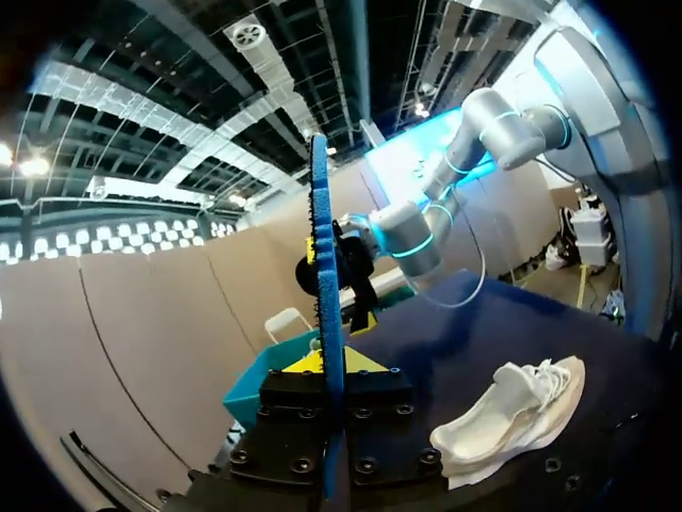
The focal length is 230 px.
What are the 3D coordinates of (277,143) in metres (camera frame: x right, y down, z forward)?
(-1.804, -3.454, 5.809)

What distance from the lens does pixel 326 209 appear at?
83 mm

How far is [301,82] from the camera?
3916mm

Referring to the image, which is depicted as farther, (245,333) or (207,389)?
(245,333)

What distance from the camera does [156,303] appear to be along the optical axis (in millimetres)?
1398

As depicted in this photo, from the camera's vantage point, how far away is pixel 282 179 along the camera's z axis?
6.773 m

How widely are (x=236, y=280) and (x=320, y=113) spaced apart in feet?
17.423

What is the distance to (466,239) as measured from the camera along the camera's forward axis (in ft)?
6.684

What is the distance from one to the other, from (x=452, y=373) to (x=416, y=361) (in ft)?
0.456

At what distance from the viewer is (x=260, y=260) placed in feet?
8.834

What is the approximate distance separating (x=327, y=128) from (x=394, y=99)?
2311 millimetres

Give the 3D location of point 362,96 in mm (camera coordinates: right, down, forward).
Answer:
(615, -4258, 4684)

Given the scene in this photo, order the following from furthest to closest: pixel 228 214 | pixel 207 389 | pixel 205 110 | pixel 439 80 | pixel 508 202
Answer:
pixel 228 214
pixel 439 80
pixel 205 110
pixel 508 202
pixel 207 389

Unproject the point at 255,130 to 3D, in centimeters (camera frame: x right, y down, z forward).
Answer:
(-214.9, -334.5, 479.9)

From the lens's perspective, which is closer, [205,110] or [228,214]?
[205,110]

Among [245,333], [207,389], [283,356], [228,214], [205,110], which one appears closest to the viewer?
[283,356]

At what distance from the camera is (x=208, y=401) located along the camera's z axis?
57.15 inches

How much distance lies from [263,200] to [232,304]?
18.601ft

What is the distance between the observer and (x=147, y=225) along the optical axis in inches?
168.02

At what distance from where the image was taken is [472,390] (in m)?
0.339

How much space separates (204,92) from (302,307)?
4431mm

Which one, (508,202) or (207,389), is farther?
(508,202)

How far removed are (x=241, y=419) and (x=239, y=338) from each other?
2010 millimetres
